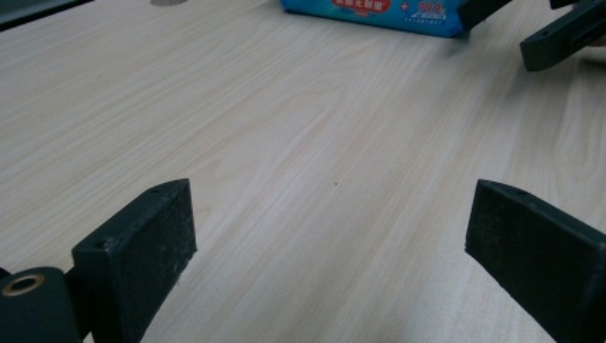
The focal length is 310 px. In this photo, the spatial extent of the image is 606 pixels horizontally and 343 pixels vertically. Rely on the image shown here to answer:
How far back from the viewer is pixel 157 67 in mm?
278

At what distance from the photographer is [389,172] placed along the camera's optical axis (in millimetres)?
187

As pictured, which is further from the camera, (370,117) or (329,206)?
(370,117)

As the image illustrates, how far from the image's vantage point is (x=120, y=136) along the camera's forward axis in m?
0.22

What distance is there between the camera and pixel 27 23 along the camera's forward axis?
1.247 ft

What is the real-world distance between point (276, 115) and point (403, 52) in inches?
5.60

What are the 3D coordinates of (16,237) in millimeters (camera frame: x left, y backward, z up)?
(153, -164, -35)

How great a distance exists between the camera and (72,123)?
22.8cm

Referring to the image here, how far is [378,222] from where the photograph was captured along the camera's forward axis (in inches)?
6.45

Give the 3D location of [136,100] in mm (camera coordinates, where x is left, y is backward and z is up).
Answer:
(132, -245, 56)

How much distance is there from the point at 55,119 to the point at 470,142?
0.982 feet

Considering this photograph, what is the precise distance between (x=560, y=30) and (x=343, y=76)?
0.14 m

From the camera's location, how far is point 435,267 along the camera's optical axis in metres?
0.15

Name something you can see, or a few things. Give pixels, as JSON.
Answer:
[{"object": "pack", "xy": [379, 12]}]

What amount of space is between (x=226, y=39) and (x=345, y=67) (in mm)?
129

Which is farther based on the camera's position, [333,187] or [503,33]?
[503,33]

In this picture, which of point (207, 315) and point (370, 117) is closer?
point (207, 315)

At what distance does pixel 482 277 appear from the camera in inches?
5.60
